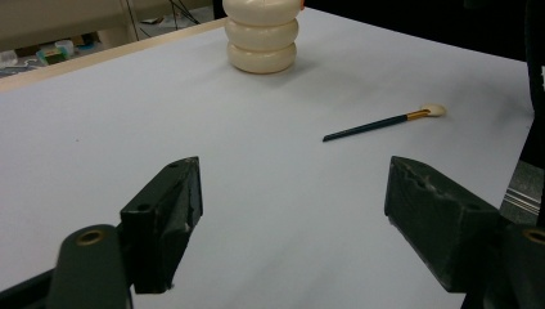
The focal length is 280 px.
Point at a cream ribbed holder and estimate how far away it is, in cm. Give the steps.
Pixel: (261, 25)
Endpoints: (228, 36), (296, 36)
Apparent size = 296 − 228 = 68 px
Real size ≈ 9.2 cm
Depth = focal length × real size ÷ apparent size = 280 × 9.2 ÷ 68 = 37.9 cm
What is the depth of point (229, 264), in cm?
19.2
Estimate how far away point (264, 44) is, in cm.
36.2
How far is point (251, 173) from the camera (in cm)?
25.7
